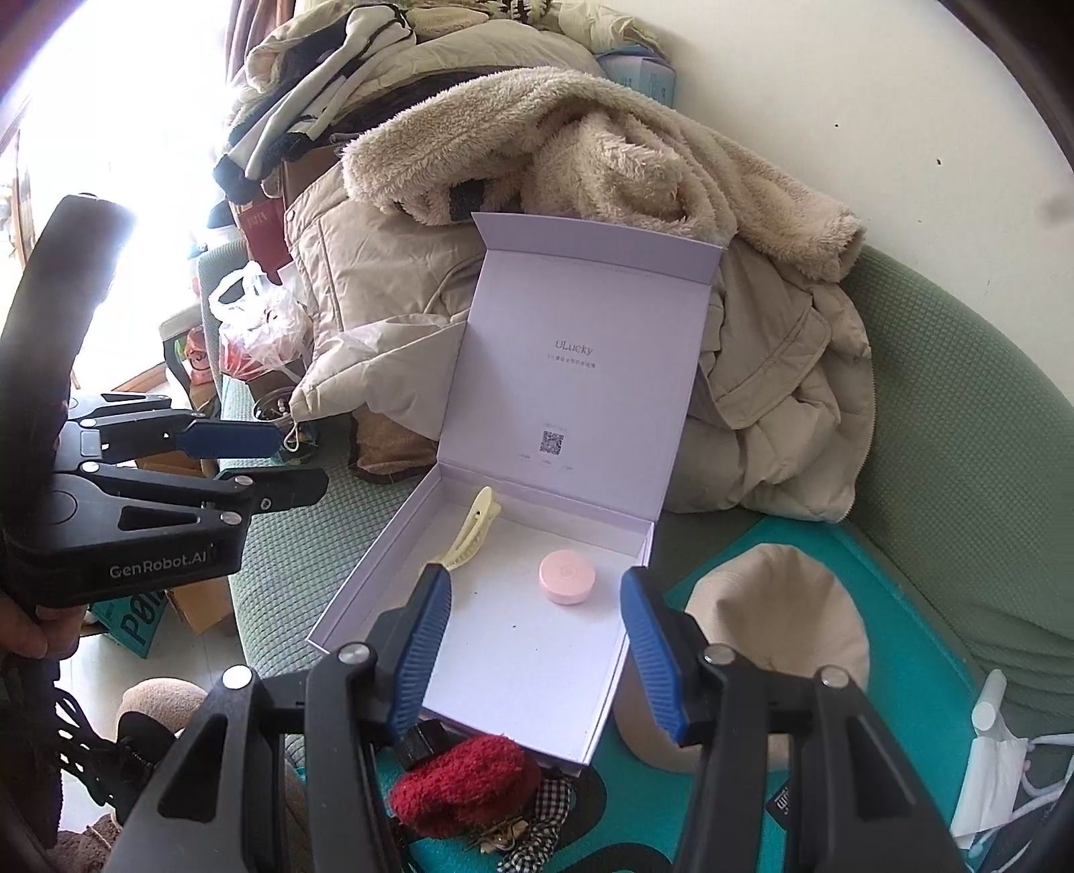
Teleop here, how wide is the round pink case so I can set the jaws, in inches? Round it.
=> 2 inches.
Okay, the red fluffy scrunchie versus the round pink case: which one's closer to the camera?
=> The red fluffy scrunchie.
